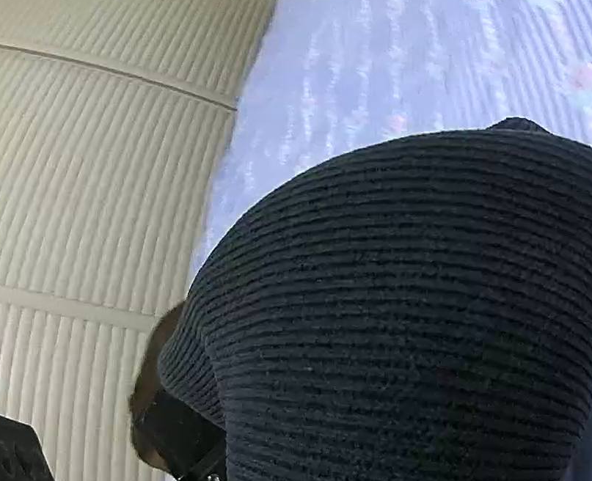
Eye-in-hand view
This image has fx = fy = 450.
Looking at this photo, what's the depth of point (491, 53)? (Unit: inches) 10.4 in.
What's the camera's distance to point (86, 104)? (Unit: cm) 146.0 cm.
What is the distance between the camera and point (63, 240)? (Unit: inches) 49.8 in.
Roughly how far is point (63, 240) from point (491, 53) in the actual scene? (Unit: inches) 51.5 in.
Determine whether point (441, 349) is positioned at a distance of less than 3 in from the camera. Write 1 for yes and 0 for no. 1
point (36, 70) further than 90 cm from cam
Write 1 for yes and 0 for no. 1
